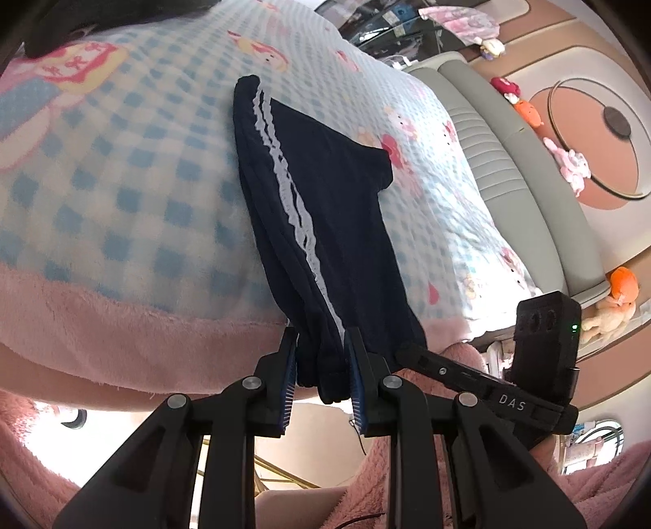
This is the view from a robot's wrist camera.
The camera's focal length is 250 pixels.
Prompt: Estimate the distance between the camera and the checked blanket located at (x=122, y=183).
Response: 0.096 meters

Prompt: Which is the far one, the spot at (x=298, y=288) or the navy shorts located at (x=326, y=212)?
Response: the navy shorts located at (x=326, y=212)

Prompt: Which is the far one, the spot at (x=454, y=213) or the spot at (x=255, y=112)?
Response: the spot at (x=454, y=213)

